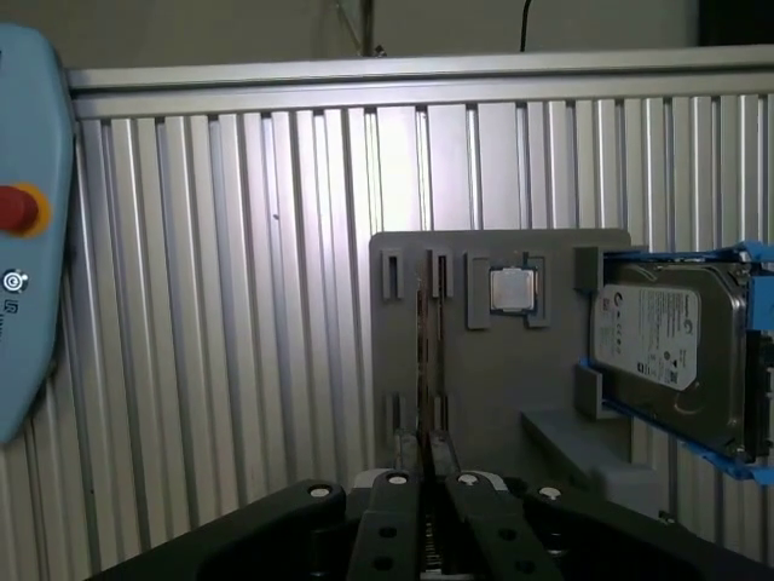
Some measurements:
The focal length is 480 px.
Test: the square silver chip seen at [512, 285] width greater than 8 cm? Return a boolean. False
